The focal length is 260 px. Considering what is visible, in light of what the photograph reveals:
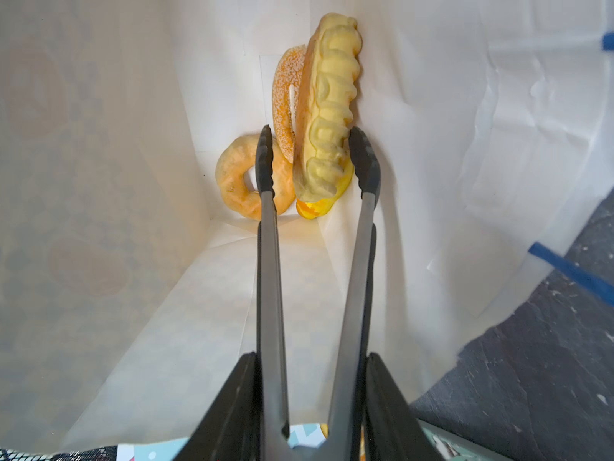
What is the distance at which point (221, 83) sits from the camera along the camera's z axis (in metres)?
0.260

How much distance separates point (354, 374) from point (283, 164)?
0.636ft

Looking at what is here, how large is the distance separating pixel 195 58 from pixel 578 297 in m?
0.344

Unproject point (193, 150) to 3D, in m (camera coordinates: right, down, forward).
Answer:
(-0.122, -0.081, 0.278)

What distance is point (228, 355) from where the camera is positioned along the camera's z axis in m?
0.165

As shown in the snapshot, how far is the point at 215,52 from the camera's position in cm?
24.8

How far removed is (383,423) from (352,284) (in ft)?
0.171

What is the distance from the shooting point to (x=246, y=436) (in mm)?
76

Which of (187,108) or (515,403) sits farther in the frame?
(187,108)

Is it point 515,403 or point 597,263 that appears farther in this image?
point 515,403

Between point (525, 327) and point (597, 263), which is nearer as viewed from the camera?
point (597, 263)

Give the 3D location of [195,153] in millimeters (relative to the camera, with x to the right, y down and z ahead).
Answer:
(-121, -79, 281)

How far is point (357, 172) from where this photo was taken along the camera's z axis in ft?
0.535

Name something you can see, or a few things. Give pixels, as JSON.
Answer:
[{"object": "plain ring doughnut", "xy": [239, 179]}, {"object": "sugared ring", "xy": [286, 100]}]

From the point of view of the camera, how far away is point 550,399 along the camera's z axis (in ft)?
0.599

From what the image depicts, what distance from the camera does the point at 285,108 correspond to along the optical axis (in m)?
0.220

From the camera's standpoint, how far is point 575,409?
0.560ft

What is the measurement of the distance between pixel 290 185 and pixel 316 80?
106mm
